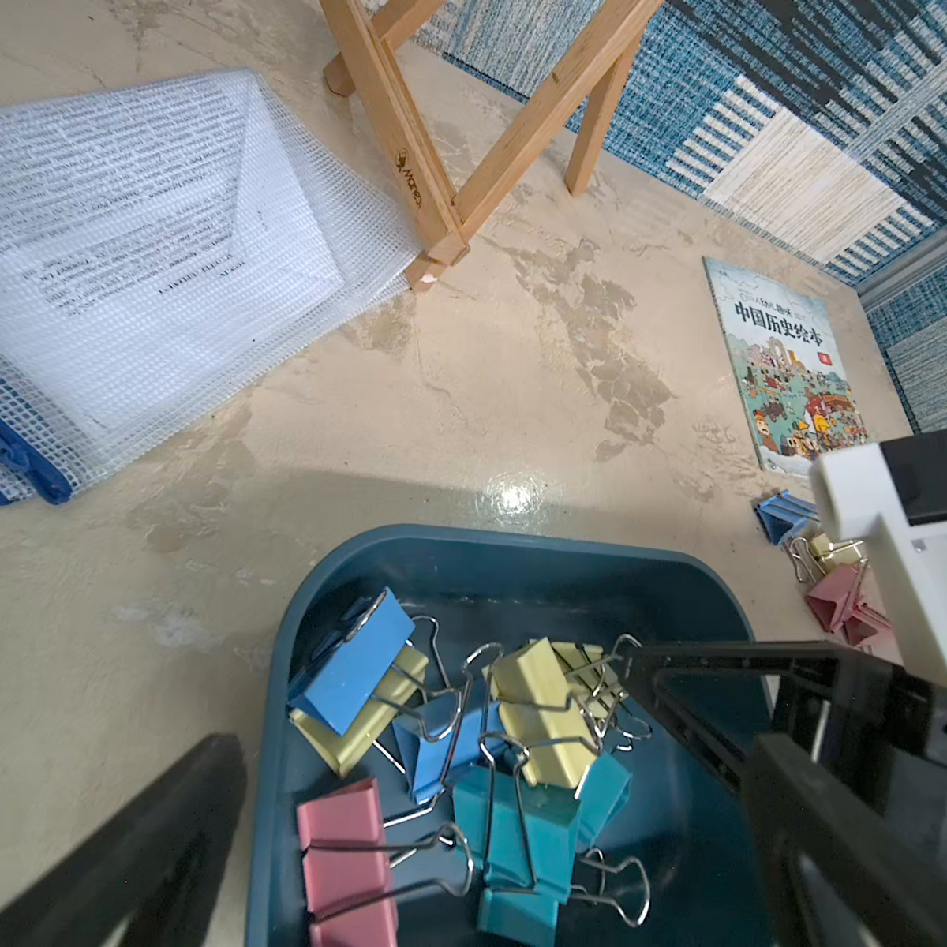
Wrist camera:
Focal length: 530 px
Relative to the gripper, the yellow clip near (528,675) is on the right.
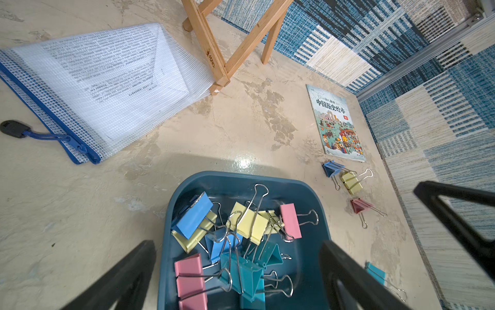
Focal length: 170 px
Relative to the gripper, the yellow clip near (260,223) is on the right.
